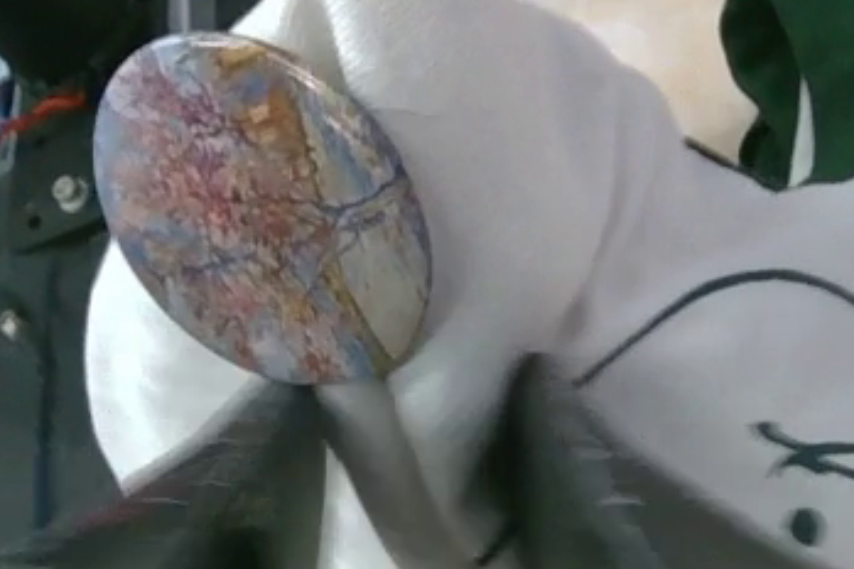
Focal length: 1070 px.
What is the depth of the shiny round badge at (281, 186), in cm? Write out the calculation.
Real size ≈ 3.2 cm
Opposite edges: (182, 325), (346, 96)
Size in the image = √((346 − 182)² + (325 − 96)²) = 282 px
Depth = focal length × real size / size in the image = 1070 × 3.2 / 282 = 12.1 cm
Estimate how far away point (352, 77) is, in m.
0.114
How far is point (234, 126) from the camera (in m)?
0.111
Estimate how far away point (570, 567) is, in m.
0.078
